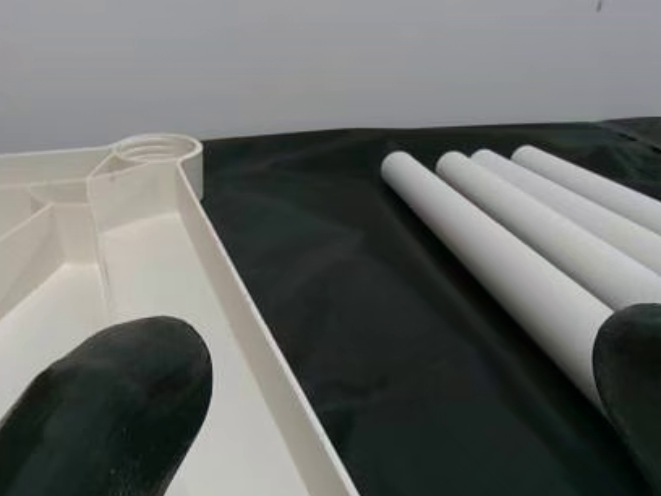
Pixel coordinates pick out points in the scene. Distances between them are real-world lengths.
Compute the norm of the vector from pixel (287,234) to pixel (319,466).
Roughly 22.7 cm in a straight line.
Compute the norm of the vector from pixel (520,453) to pixel (93,355).
Roughly 19.4 cm in a straight line.
Compute the norm of the vector from pixel (185,187) to pixel (605,183).
Roughly 26.9 cm in a straight line.
Which is nearest the camera out of pixel (520,453) and pixel (162,436)?
Looks like pixel (162,436).
Which one is more in the foreground, pixel (185,187) or pixel (319,466)?
Pixel (319,466) is closer.
Which one's nearer, pixel (93,355) or pixel (605,183)?
Pixel (93,355).
Looking at this photo, what's the depth of pixel (287,234)?
About 40.1 cm from the camera.
